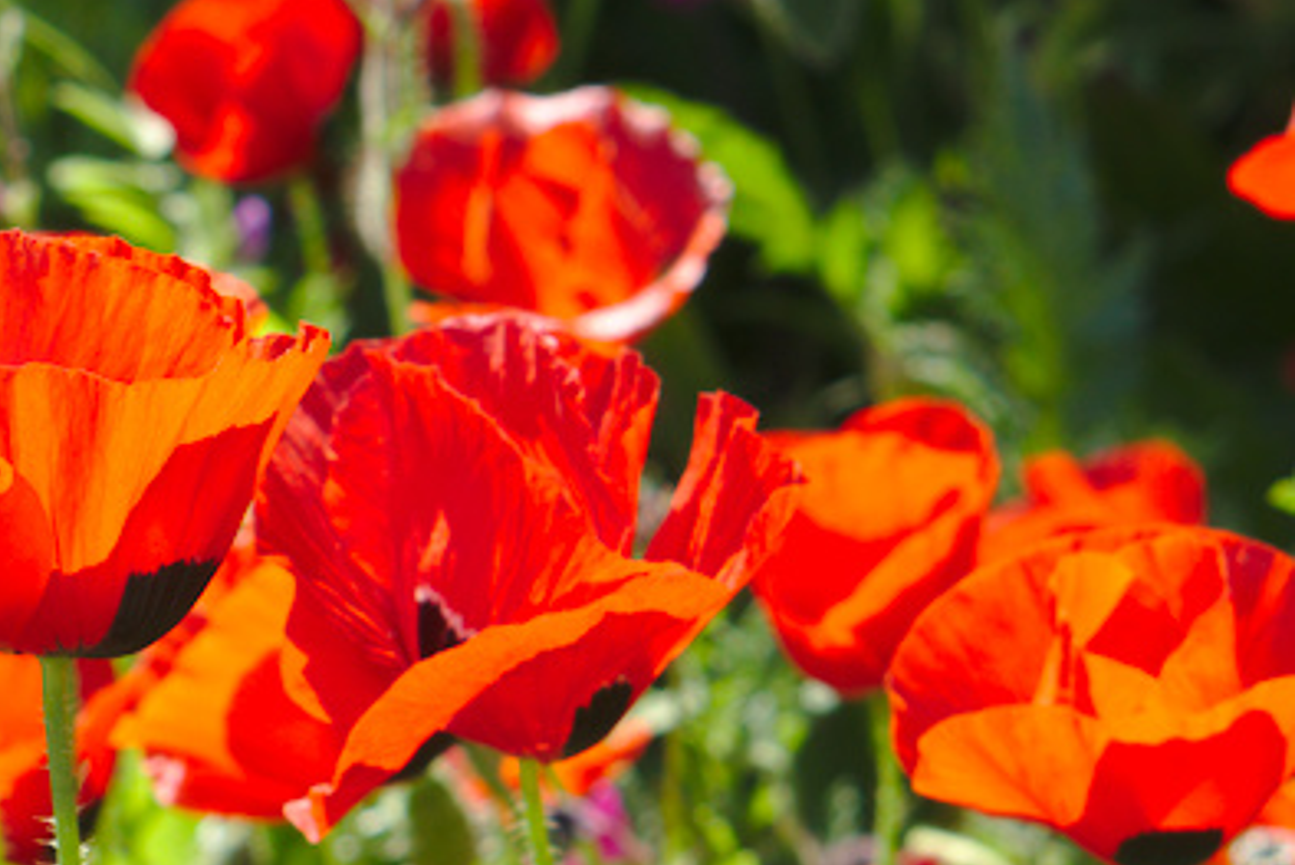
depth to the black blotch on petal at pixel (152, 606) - 36.6 centimeters
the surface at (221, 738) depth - 40.6 centimeters
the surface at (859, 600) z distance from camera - 42.6 centimeters
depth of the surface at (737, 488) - 38.0 centimeters
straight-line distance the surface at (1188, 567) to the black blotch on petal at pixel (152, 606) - 11.1 centimeters
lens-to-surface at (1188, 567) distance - 39.1 centimeters
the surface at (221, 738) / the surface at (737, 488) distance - 6.6 centimeters
